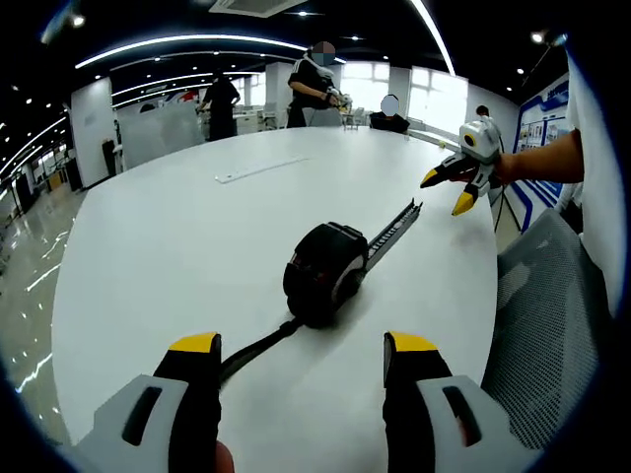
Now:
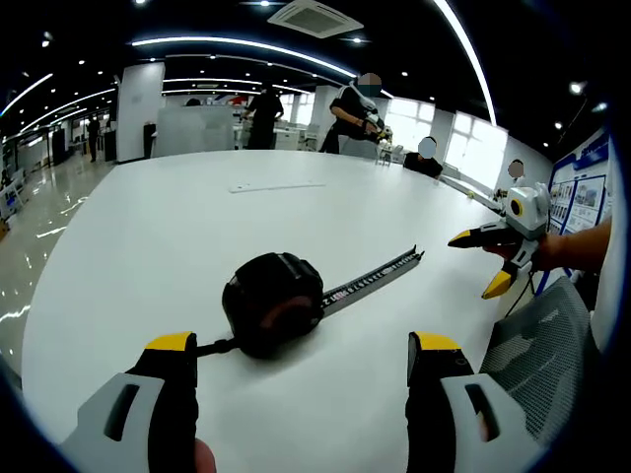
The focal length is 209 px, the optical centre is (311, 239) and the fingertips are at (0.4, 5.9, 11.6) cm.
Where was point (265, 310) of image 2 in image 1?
[335, 278]
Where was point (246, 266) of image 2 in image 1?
[305, 241]
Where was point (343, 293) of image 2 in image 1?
[371, 251]
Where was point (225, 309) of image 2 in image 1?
[285, 291]
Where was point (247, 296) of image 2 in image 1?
[314, 269]
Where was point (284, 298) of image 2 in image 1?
[348, 262]
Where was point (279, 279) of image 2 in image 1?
[340, 245]
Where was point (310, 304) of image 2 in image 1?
[362, 265]
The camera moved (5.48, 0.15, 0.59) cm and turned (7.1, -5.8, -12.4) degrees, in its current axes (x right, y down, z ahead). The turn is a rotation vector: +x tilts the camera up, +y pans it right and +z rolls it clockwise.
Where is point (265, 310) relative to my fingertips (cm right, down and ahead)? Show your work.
In image 1: (335, 278)
Lens distortion: small
With the camera's turn undone = (335, 278) rotated by (-7.1, 5.8, 12.4) degrees = (345, 313)
Parallax in x = 345 - 265 = 80 px
Pixels from centre = 345 - 311 = 34 px
Depth = (focal length * move right - pixels from centre * move ahead) / parallax = (209 * 5.48 - 34 * 0.59) / 80 = (1145.32 - 20.06) / 80 = 1125.26 / 80 = 14.1 cm
Right of the camera ~ -3.3 cm
Down from the camera ~ 5.2 cm
Offset = (right, down, depth) - fingertips = (-3.3, 5.2, 14.1) - (0.4, 5.9, 11.6) = (-3.7, -0.7, 2.5) cm
Is that point where the fingertips would close? no
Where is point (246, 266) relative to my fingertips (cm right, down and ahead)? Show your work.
In image 1: (305, 241)
Lens distortion: small
With the camera's turn undone = (305, 241) rotated by (-7.1, 5.8, 12.4) degrees = (323, 268)
Parallax in x = 323 - 246 = 77 px
Pixels from centre = 323 - 311 = 12 px
Depth = (focal length * move right - pixels from centre * move ahead) / parallax = (209 * 5.48 - 12 * 0.59) / 77 = (1145.32 - 7.08) / 77 = 1138.24 / 77 = 14.8 cm
Right of the camera ~ -4.8 cm
Down from the camera ~ 2.0 cm
Offset = (right, down, depth) - fingertips = (-4.8, 2.0, 14.8) - (0.4, 5.9, 11.6) = (-5.2, -3.9, 3.2) cm
Is that point where the fingertips would close? no
